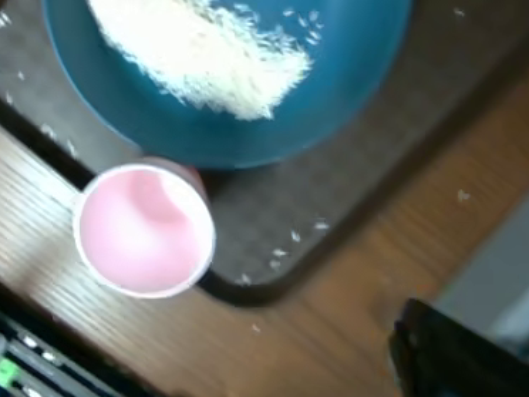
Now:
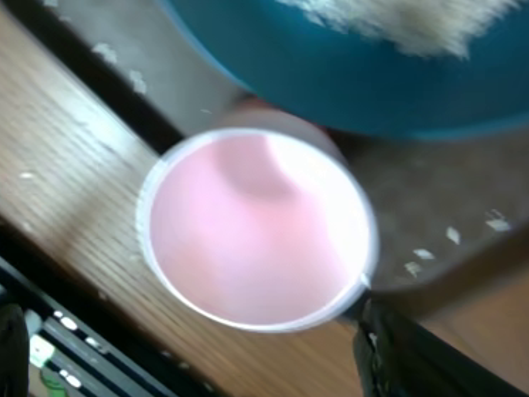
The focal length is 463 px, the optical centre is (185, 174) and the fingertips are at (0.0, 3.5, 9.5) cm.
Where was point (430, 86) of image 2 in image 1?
[252, 137]
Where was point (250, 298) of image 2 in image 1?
[151, 278]
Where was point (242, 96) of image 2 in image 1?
[144, 154]
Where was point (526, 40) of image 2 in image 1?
[301, 106]
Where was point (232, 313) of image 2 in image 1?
[139, 287]
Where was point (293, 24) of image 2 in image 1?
[168, 105]
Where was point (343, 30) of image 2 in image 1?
[199, 107]
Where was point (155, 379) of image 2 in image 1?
[101, 381]
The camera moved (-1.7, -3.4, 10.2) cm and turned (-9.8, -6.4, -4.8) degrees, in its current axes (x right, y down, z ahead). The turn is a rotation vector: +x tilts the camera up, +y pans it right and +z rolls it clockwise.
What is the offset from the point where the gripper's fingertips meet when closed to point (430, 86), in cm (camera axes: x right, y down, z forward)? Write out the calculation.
Same point in image 1: (252, 137)
Lens distortion: small
Without the rotation = (252, 137) rotated by (9.8, 6.4, 4.8) degrees = (315, 62)
Disparity in x = 315 - 430 = -115 px
Pixels from centre = 315 - 185 = 130 px
Depth = (focal length * move right - pixels from centre * move ahead) / disparity = (463 * (-1.7) - 130 * 10.2) / (-115) = (-787.1 - 1326) / (-115) = -2113.1 / (-115) = 18.4 cm
Right of the camera = (x - centre x) * depth / focal length = (430 - 185) * 18.4 / 463 = 9.7 cm
Down from the camera = (y - centre y) * depth / focal length = (86 - 174) * 18.4 / 463 = -3.5 cm
Offset = (right, down, depth) - fingertips = (9.7, -3.5, 18.4) - (0.0, 3.5, 9.5) = (9.7, -7.0, 8.9) cm
Between the fingers? no
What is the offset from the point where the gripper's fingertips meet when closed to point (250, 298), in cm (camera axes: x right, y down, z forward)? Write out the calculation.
Same point in image 1: (151, 278)
Lens distortion: small
Without the rotation = (151, 278) rotated by (9.8, 6.4, 4.8) degrees = (198, 196)
Disparity in y = 196 - 298 = -102 px
Pixels from centre = 196 - 174 = 22 px
Depth = (focal length * move down - pixels from centre * move ahead) / disparity = (463 * (-3.4) - 22 * 10.2) / (-102) = (-1574.2 - 224.4) / (-102) = -1798.6 / (-102) = 17.6 cm
Right of the camera = (x - centre x) * depth / focal length = (250 - 185) * 17.6 / 463 = 2.5 cm
Down from the camera = (y - centre y) * depth / focal length = (298 - 174) * 17.6 / 463 = 4.7 cm
Offset = (right, down, depth) - fingertips = (2.5, 4.7, 17.6) - (0.0, 3.5, 9.5) = (2.5, 1.2, 8.1) cm
Between the fingers? no
